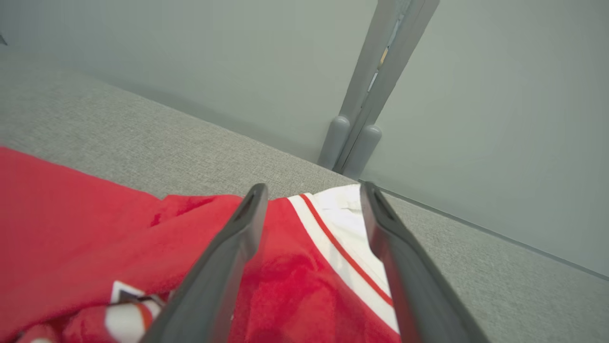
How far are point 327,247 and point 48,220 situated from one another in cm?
16.4

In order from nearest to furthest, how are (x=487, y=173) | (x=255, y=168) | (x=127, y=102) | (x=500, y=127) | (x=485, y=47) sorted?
(x=255, y=168)
(x=127, y=102)
(x=485, y=47)
(x=500, y=127)
(x=487, y=173)

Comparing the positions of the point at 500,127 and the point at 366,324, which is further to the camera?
the point at 500,127

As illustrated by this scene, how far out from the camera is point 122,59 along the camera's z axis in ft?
1.669

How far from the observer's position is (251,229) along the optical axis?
8.3 cm

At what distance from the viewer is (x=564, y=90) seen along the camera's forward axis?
0.318m

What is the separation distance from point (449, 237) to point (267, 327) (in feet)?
0.532

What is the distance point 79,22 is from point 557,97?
89.3 centimetres

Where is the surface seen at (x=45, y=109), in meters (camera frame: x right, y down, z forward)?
(-0.223, -0.053, 0.191)

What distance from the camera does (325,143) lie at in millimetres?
512

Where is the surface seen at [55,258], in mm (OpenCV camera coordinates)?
(-131, 46, 117)

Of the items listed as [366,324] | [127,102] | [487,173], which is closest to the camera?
[366,324]

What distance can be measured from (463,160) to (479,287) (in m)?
0.361

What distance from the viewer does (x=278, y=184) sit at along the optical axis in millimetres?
193

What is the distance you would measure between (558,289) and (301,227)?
0.219 metres

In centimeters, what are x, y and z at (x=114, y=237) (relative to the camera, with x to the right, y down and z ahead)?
(-10.8, 3.8, 13.1)

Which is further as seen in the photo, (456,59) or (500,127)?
(500,127)

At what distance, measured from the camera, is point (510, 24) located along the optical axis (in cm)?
28.9

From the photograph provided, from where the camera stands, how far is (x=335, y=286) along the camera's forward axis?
128mm

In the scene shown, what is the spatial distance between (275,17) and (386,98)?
228 mm

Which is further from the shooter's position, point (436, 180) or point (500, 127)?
point (436, 180)

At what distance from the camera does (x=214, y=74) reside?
469 mm

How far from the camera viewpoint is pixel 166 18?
1.355ft
